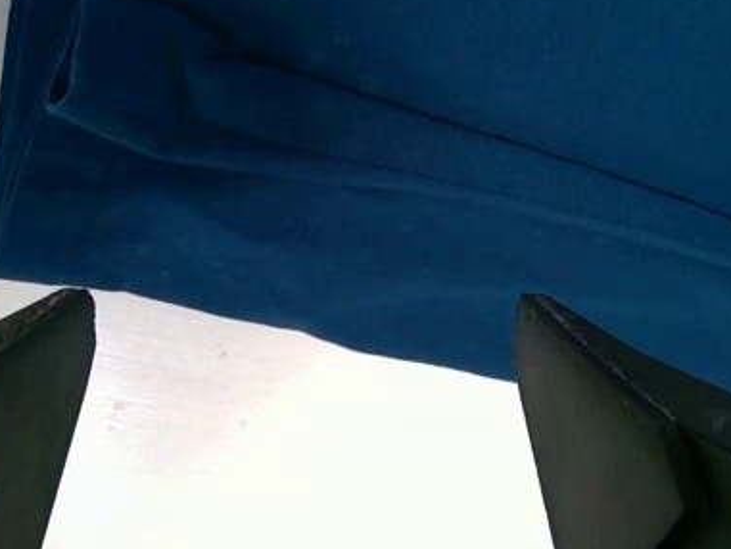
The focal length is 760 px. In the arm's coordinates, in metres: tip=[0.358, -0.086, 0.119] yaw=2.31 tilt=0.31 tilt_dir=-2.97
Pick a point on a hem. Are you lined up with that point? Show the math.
Hem: pixel (304, 275)
Where the gripper would land: (260, 107)
Gap right in the picture ≈ 0.013 m
Gap up in the picture ≈ -0.077 m
Picture right, in the arm's axes = (cos(yaw), sin(yaw)) = (cos(2.31), sin(2.31)) = (-0.674, 0.739)
Picture up, in the arm's axes = (-sin(yaw), cos(yaw)) = (-0.739, -0.674)
Move = gap right × picture right + gap up × picture up = 0.013 × (-0.674, 0.739) + (-0.077) × (-0.739, -0.674) = (0.048, 0.062) m
Goal = tip + move = (0.358, -0.086) + (0.048, 0.062) = (0.406, -0.024) m
Distance to move = √(0.048² + 0.062²) = 0.078 m
Lined up (within 0.02 m)? 0.078 ≥ 0.02, so no
